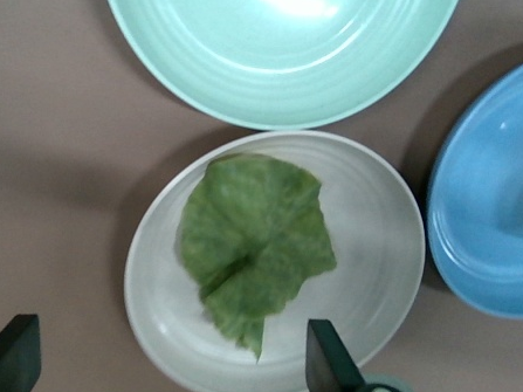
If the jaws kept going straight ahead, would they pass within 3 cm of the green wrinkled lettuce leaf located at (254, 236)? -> no
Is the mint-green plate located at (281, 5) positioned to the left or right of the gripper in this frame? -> right
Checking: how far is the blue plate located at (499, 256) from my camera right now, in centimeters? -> 33.4
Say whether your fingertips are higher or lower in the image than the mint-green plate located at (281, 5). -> lower
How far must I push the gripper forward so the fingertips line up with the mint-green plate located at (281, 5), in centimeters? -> 10.4
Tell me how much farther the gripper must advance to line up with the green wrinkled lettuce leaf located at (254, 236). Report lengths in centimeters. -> 10.7
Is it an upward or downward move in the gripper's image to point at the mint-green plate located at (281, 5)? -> up
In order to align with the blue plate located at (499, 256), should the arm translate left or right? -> right
